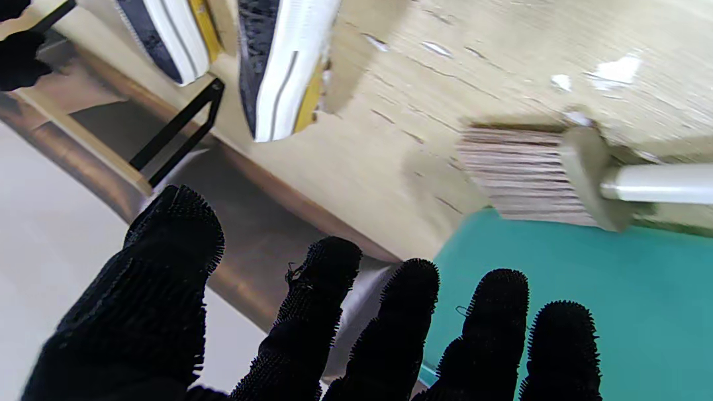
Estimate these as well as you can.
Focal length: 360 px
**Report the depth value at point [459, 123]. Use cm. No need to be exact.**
It's 26 centimeters away.

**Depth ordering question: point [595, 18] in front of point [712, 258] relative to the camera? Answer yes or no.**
yes

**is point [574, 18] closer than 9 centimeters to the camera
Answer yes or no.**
no

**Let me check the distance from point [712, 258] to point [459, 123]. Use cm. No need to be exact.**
Somewhere around 16 centimeters.

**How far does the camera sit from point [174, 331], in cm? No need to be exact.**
I'd say 6 centimeters.

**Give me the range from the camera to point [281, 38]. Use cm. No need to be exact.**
Roughly 19 centimeters.

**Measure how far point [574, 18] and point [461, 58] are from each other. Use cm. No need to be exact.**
Roughly 6 centimeters.

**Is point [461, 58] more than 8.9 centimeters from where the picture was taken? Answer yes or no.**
yes

